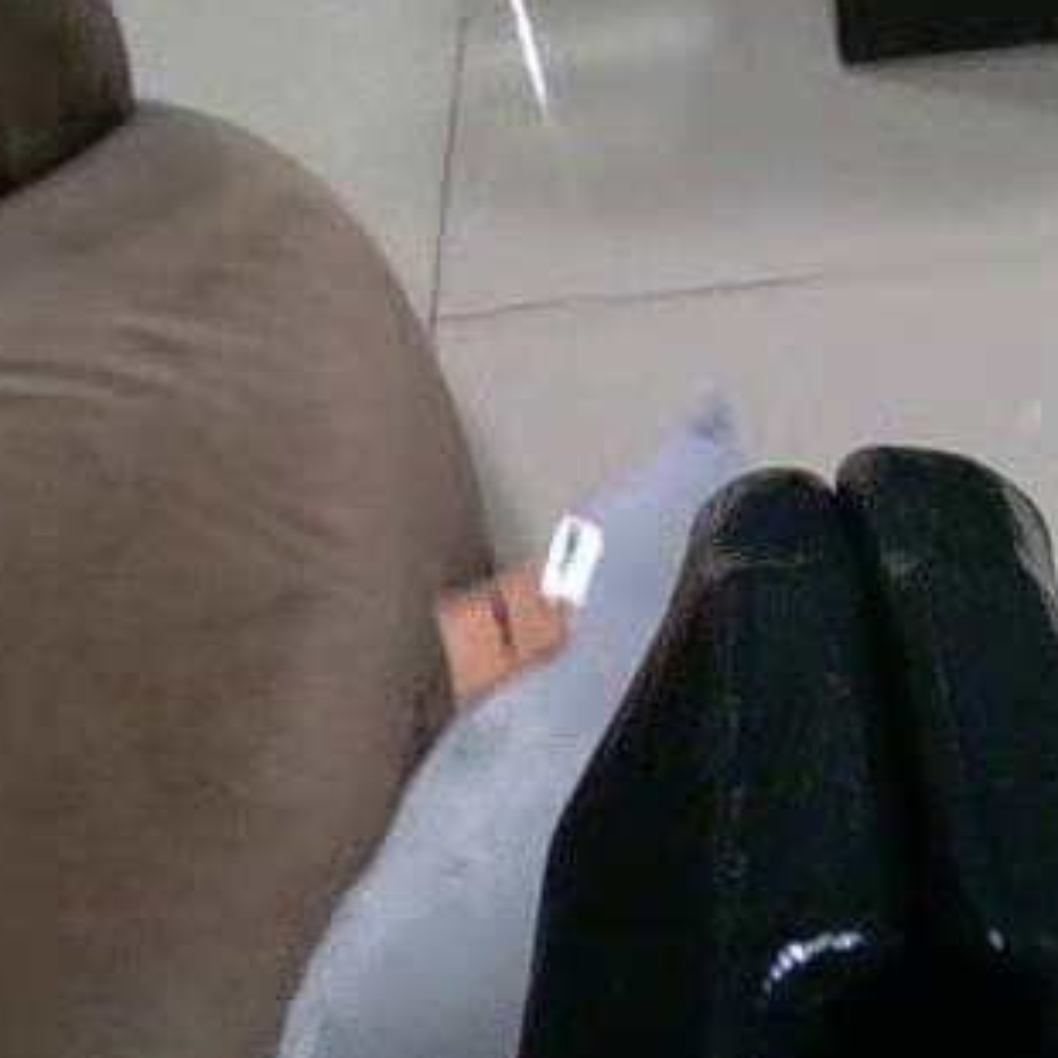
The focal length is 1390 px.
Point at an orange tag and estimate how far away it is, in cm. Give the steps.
Pixel: (503, 629)
Opposite edges: (449, 653), (565, 605)
Apparent size = √((565 − 449)² + (653 − 605)²) = 126 px
Physical size ≈ 4.6 cm
Depth = focal length × physical size / apparent size = 1390 × 4.6 / 126 = 50.7 cm
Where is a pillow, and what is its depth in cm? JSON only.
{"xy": [407, 1015], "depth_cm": 41.4}
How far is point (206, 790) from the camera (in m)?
0.458
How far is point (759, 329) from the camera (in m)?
0.990
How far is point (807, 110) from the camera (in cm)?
110.8
